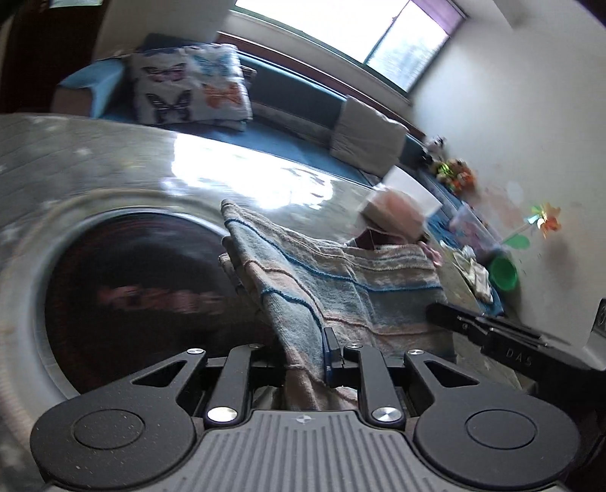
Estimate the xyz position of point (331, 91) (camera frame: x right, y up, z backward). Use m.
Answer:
(0.175, 1.206, -1.674)

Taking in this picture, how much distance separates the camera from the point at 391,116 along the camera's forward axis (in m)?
2.313

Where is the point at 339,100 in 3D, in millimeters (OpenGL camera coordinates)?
(228, 1106, -1647)

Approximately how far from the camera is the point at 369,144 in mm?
1818

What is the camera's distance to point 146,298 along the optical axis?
21.6cm

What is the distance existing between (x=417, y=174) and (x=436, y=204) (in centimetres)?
194.5

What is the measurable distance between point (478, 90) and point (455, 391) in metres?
2.808

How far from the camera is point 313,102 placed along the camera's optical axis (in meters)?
1.611

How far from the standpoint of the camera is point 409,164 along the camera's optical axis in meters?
2.159

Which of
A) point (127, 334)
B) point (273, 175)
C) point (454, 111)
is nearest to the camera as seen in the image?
point (127, 334)

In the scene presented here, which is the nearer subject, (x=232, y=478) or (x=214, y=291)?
(x=232, y=478)

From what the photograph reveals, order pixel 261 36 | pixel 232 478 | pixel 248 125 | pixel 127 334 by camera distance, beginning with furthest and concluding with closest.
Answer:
1. pixel 261 36
2. pixel 248 125
3. pixel 127 334
4. pixel 232 478

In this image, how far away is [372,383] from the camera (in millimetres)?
75

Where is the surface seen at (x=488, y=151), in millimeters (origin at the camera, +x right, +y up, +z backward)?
(1470, 923, -1786)

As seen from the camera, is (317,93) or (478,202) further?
(478,202)

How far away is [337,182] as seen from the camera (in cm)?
58.0

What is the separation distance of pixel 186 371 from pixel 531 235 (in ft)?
6.757

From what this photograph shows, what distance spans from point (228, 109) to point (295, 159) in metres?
0.448

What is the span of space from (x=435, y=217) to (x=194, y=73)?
5.877ft

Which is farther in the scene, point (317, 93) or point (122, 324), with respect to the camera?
point (317, 93)

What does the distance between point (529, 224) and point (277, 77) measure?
1.872 m

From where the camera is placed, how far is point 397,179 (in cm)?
51.0

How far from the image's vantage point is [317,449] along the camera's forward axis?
0.049m
